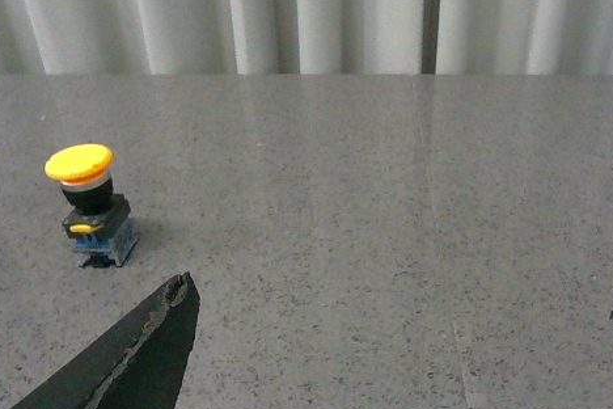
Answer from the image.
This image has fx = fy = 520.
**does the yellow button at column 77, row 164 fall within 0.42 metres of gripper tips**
Yes.

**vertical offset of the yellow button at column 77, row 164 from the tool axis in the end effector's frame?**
Down by 0.085 metres.

